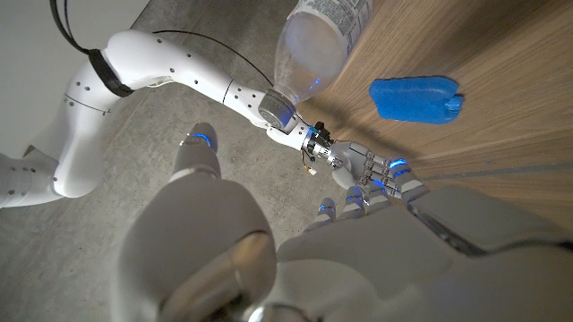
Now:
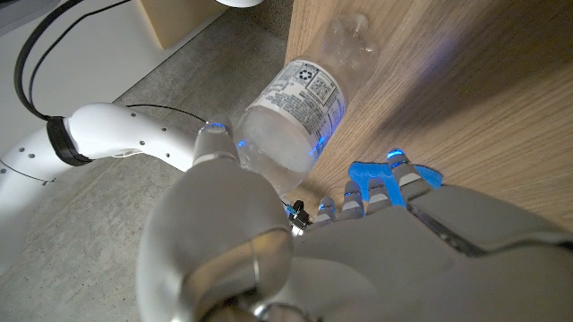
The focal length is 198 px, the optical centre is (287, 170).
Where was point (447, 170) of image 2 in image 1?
[464, 78]
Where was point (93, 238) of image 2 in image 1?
[140, 169]
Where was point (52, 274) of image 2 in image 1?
[117, 197]
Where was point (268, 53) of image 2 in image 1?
out of view
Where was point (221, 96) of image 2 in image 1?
[230, 20]
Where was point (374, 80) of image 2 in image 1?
out of view
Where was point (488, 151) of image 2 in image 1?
[504, 54]
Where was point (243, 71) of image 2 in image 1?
out of view
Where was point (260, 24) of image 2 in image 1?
out of view
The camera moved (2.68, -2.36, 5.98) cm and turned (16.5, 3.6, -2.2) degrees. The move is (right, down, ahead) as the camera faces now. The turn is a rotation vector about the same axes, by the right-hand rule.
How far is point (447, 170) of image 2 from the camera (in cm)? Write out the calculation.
In image 1: (464, 78)
Lens distortion: small, but non-square pixels can throw off triangulation
Depth ≈ 26.0 cm
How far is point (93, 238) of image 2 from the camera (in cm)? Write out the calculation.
In image 1: (140, 169)
Lens distortion: small, but non-square pixels can throw off triangulation
Depth ≈ 78.9 cm
